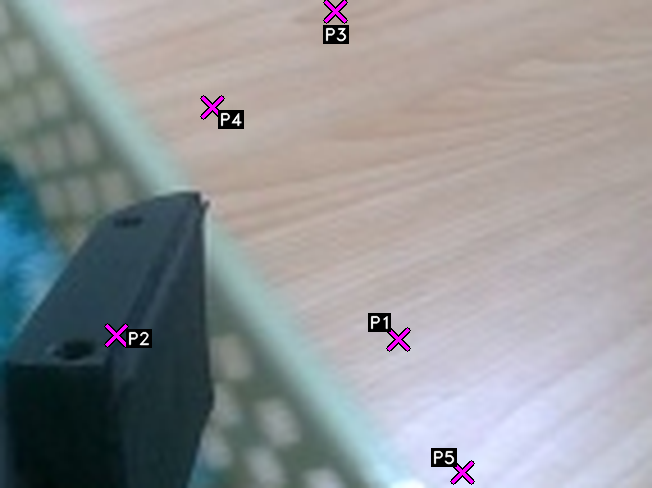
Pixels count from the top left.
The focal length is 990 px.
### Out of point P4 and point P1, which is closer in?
Point P1.

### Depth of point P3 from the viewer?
36.1 centimetres.

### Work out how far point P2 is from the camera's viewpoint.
7.7 centimetres.

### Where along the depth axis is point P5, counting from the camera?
24.6 centimetres.

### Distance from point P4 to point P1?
10.2 centimetres.

